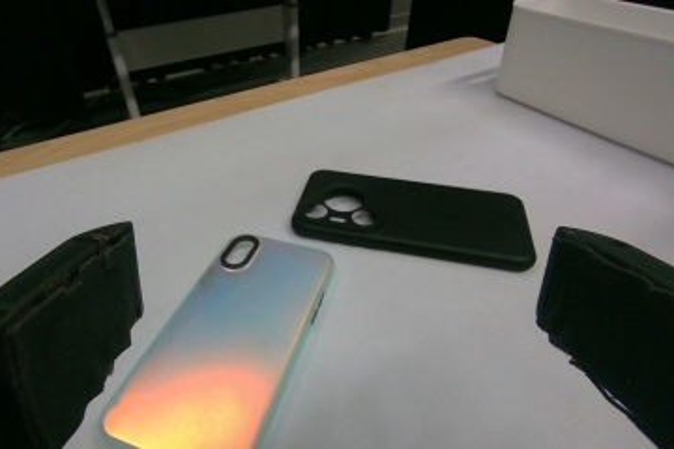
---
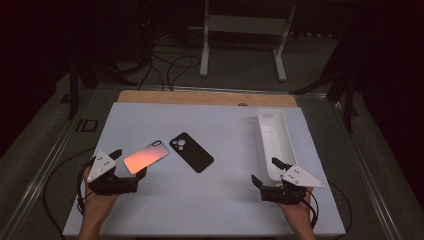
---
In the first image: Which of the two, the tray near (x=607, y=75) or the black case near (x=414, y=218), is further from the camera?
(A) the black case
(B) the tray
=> (B) the tray
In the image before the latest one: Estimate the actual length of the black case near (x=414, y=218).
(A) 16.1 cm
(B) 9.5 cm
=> (A) 16.1 cm
